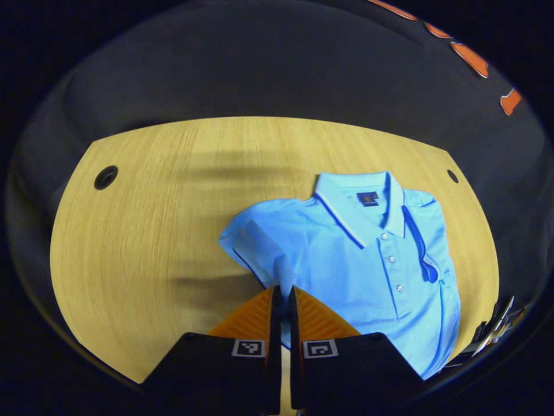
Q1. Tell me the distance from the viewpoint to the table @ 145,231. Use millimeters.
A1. 196mm from the camera.

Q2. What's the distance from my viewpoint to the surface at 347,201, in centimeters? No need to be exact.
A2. 25cm.

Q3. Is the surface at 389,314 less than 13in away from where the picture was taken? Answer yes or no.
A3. yes

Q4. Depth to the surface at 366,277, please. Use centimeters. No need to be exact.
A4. Its depth is about 20cm.

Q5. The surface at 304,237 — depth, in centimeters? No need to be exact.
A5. 22cm, roughly.

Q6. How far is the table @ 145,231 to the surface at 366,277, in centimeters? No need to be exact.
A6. Around 29cm.

